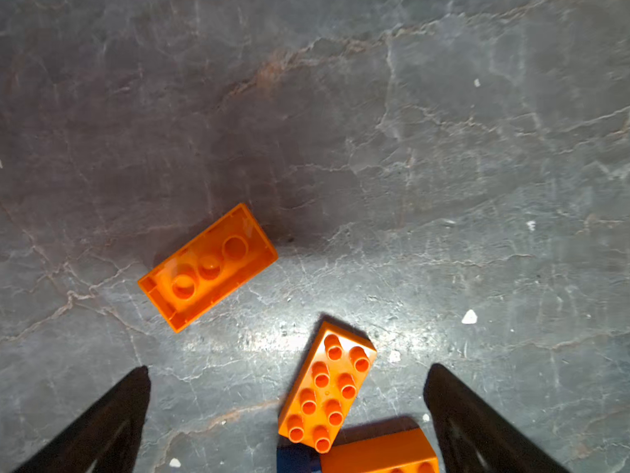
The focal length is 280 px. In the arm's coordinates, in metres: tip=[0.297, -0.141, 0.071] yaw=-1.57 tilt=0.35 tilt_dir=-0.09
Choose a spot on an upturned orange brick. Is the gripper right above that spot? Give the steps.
Upturned orange brick: pixel (208, 268)
Spot straight below the gripper: (280, 305)
Gap right in the picture: about -0.036 m
Gap up in the picture: about 0.024 m
Picture right, in the arm's axes = (cos(yaw), sin(yaw)) = (cos(-1.57), sin(-1.57)) = (0.001, -1.000)
Picture up, in the arm's axes = (-sin(yaw), cos(yaw)) = (1.000, 0.001)
Move = gap right * picture right + gap up * picture up = -0.036 * (0.001, -1.000) + 0.024 * (1.000, 0.001) = (0.024, 0.036) m
New position = tip + move = (0.297, -0.141) + (0.024, 0.036) = (0.321, -0.105) m
Distance to move = sqrt(0.024^2 + 0.036^2) = 0.043 m
Lined up (within 0.02 m)? 0.043 >= 0.02, so no
